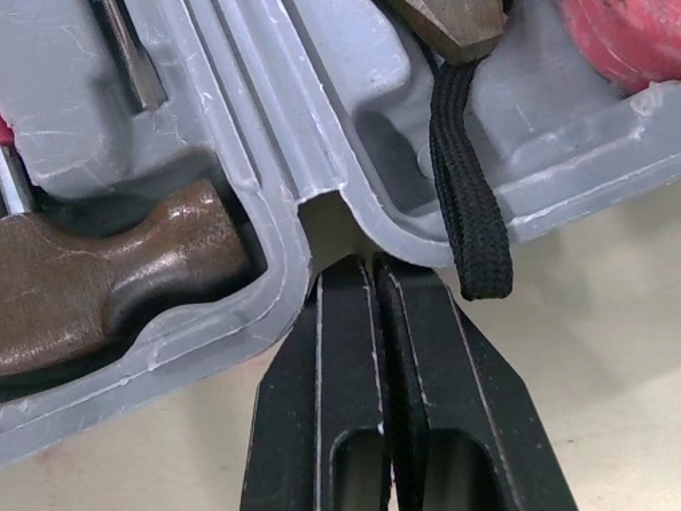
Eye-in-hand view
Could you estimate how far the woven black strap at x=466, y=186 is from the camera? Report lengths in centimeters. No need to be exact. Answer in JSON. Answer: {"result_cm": 8}
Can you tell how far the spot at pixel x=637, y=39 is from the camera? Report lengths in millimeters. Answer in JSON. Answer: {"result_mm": 83}
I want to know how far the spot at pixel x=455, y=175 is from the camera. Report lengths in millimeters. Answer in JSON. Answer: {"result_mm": 81}
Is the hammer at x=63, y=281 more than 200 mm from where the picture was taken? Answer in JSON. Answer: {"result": false}
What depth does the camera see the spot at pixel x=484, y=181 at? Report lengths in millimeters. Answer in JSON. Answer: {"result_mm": 81}
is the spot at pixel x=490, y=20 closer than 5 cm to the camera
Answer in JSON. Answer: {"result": false}
